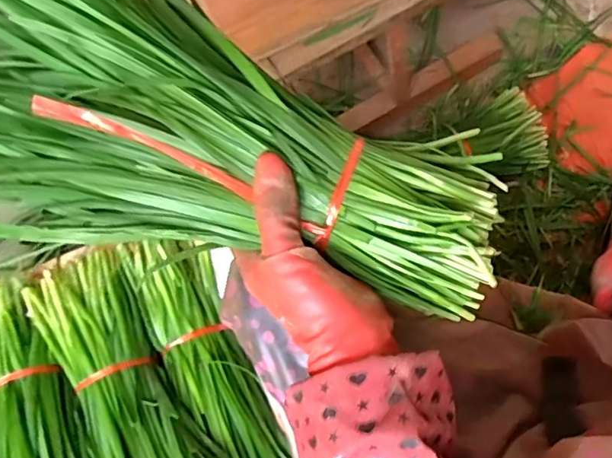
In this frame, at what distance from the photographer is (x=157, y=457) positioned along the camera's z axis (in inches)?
18.52

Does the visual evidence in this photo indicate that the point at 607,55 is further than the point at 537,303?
Yes

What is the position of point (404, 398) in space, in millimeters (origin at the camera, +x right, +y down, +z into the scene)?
(56, 96, 291)

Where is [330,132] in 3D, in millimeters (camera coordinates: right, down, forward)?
(19, -58, 350)

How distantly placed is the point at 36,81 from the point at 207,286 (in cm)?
24.4

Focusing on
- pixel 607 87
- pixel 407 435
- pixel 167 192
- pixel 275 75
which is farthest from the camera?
pixel 607 87

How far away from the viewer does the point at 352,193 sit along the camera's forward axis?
33.3cm

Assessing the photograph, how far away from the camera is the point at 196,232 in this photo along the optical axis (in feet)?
1.144

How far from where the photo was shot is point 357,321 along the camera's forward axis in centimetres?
31.5

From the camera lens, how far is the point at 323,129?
13.75 inches

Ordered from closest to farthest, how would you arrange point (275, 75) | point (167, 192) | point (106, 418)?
point (167, 192), point (106, 418), point (275, 75)

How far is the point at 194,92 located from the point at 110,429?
31.1 cm

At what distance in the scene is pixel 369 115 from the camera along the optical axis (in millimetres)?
926

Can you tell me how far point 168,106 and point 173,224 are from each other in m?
0.067

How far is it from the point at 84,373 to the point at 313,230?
291mm

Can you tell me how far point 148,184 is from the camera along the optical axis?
1.095 feet

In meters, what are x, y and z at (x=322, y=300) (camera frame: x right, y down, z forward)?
(0.012, 0.042, 0.315)

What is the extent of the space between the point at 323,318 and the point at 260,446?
218 mm

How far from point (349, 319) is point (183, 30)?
197 mm

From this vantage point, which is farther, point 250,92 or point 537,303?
point 537,303

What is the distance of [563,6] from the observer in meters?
0.961

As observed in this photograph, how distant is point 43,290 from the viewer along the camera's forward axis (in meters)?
0.544

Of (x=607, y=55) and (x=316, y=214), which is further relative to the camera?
(x=607, y=55)
